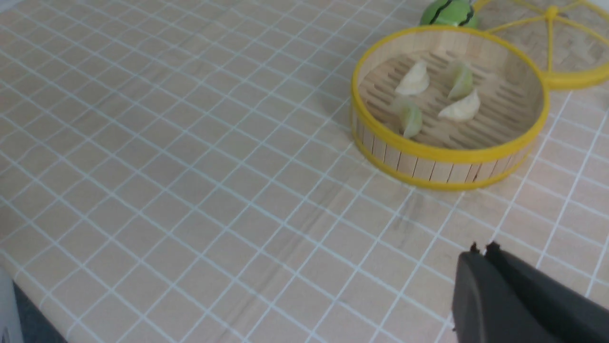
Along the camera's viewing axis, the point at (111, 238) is 489 mm out.
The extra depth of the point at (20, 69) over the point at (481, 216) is 213 mm.
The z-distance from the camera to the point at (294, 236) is 476 mm.
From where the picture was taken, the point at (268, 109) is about 595 mm away.
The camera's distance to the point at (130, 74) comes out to 663 mm.
